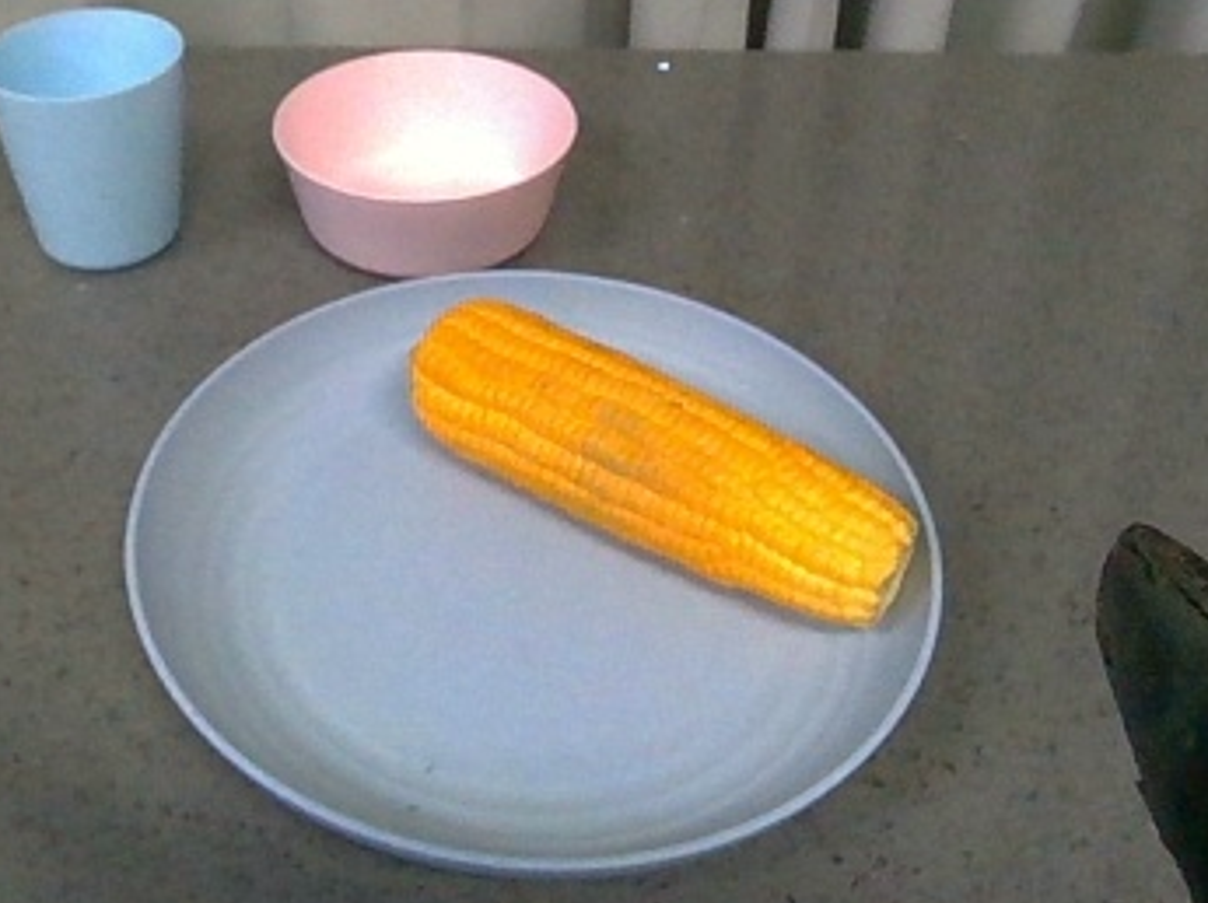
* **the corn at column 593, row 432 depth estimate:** 39.8 centimetres
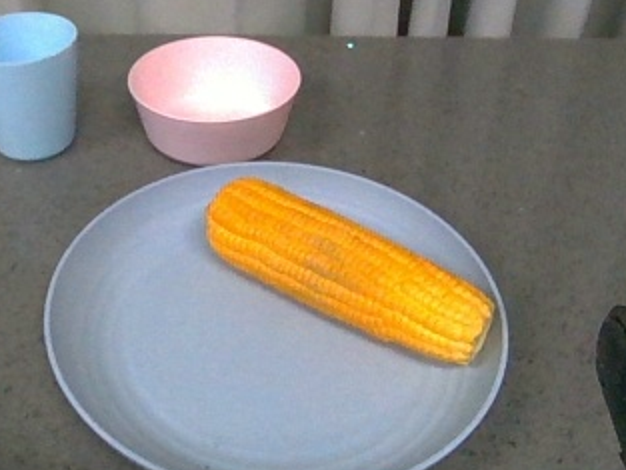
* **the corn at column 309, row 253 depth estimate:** 40.0 centimetres
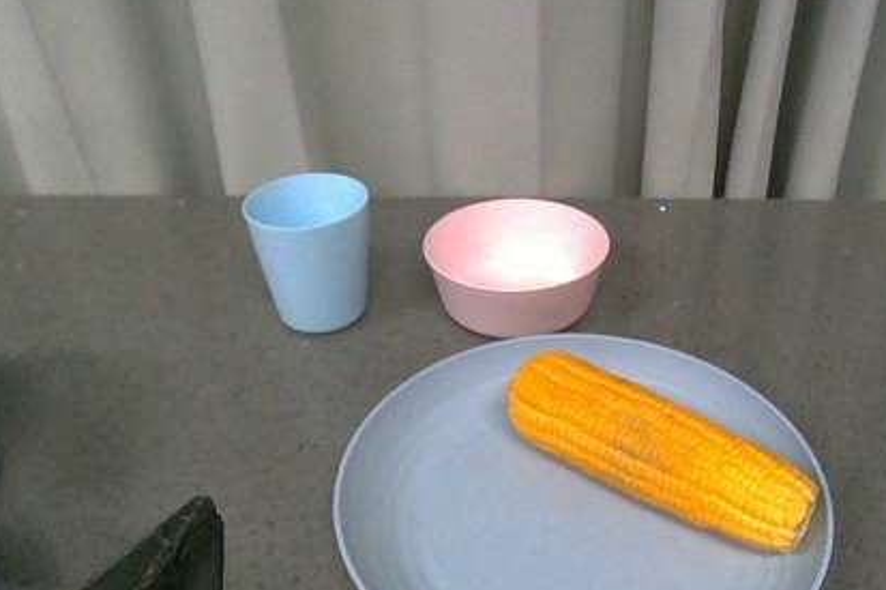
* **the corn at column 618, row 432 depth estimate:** 39.9 centimetres
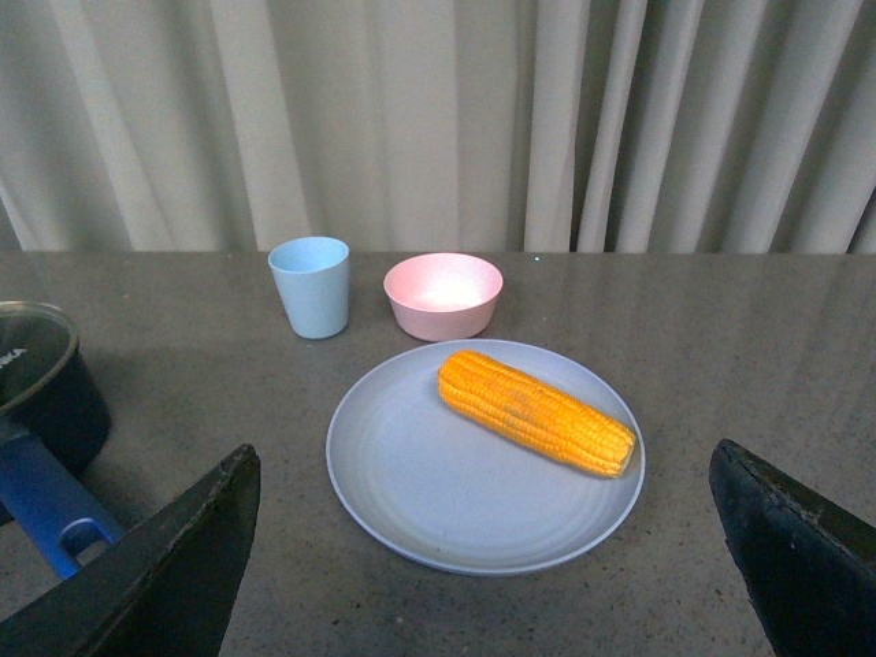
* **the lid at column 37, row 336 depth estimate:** 43.6 centimetres
